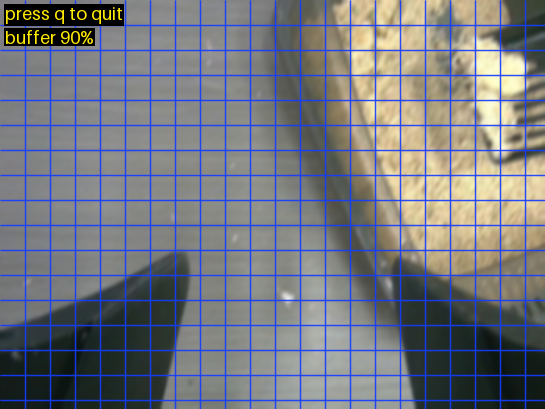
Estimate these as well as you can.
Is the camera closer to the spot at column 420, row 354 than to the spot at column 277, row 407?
Yes

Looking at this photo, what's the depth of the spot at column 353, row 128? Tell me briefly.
Depth: 27.7 cm.

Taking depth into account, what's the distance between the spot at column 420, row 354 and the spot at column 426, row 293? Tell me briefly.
My estimate is 1.9 cm.

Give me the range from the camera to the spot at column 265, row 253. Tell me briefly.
35.0 cm.

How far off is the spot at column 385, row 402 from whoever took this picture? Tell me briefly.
33.0 cm.

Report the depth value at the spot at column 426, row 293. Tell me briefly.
I'd estimate 10.6 cm.

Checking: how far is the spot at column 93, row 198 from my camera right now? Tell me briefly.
Close to 35.3 cm.

